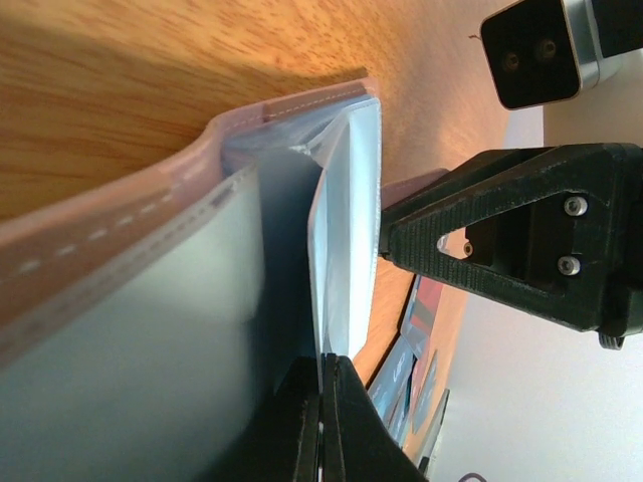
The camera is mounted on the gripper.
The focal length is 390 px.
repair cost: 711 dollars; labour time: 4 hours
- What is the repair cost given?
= The repair cost is 711 dollars.
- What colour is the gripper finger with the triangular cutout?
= Black
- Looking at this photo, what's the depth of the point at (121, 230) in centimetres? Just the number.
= 5.3
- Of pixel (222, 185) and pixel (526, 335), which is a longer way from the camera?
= pixel (526, 335)
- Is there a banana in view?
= No, there isn't.
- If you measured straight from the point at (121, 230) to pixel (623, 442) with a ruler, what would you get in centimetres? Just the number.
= 88.2
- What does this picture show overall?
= A close-up wrist-camera view shows black gripper parts by a pale, stitched-edge item on a wooden surface, with other flat items in the background.
